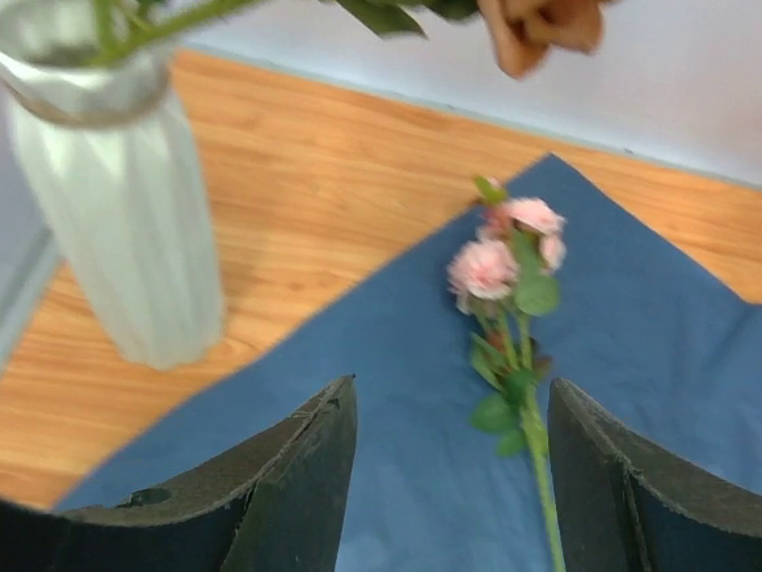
With fake shallow focus locked on the nearest part of the scene, which of the vase or the flower at (529, 210) would look softer?
(1) the vase (2) the flower
(2) the flower
Assuming they are the same real size, which would fill less of this camera's frame, the vase or the flower at (529, 210)?
(1) the vase (2) the flower
(2) the flower
Would you be wrong to say the vase is in neither the centre nor the left of the picture?
(1) yes (2) no
(1) yes
If this photo were flipped horizontally, which side of the vase would the flower at (529, 210) appear on, left or right?
(1) right (2) left
(2) left
To extend this photo's scene beyond the flower at (529, 210), continuing away from the gripper, should I add canvas on the left or right edge?
(1) right (2) left
(1) right
